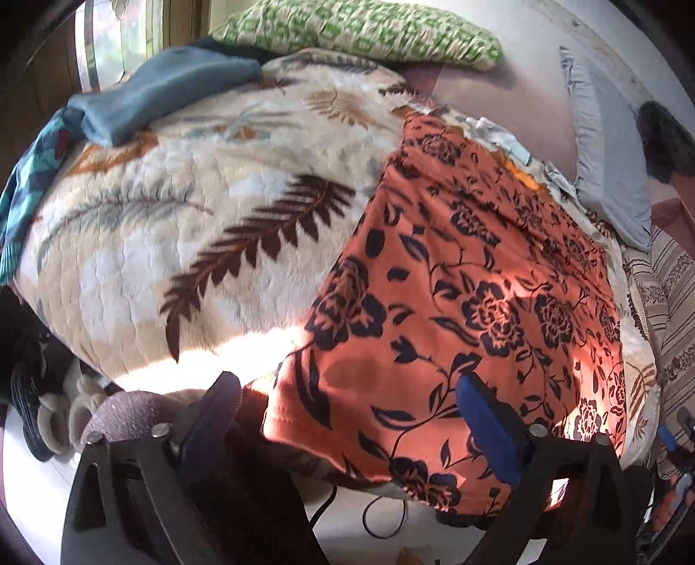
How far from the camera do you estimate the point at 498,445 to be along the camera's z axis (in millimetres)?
68

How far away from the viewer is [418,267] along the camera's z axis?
21.4 centimetres

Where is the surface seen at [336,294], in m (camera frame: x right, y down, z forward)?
(-0.007, -0.003, 0.176)

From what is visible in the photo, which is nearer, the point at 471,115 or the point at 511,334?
the point at 511,334

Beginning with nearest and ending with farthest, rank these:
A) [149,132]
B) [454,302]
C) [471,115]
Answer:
[454,302], [149,132], [471,115]

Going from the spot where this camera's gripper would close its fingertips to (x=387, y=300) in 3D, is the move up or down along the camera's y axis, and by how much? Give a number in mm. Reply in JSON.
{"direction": "up", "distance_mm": 33}

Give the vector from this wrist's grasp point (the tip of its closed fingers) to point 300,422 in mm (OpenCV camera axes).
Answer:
(-26, 35, 8)

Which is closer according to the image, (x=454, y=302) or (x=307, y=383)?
(x=307, y=383)

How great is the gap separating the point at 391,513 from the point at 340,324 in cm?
59.7

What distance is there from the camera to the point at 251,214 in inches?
8.13

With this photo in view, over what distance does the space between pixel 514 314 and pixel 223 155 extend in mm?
337

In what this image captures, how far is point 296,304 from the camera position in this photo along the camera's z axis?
18.3 cm

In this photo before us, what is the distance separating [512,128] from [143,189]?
74.4 centimetres

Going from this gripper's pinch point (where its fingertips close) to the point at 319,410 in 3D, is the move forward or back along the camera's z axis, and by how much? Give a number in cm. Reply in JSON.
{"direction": "forward", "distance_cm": 2.0}

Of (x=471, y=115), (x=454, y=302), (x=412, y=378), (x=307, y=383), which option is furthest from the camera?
(x=471, y=115)

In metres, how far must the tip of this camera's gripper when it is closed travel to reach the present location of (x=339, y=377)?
0.036

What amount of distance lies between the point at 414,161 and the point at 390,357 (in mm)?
244

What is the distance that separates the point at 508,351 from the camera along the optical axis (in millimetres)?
203

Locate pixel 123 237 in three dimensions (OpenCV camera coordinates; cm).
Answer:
(-19.9, -5.5, 17.1)

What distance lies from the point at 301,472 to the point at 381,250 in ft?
0.587

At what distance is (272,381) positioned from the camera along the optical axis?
161 millimetres

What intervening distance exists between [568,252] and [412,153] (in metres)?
0.295

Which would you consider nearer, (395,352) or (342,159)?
(395,352)

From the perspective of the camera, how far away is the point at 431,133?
329 millimetres

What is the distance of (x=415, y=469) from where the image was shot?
0.155 meters

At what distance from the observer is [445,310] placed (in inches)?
8.06

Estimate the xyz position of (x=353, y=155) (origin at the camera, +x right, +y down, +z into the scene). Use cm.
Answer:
(0.9, -17.5, 29.1)
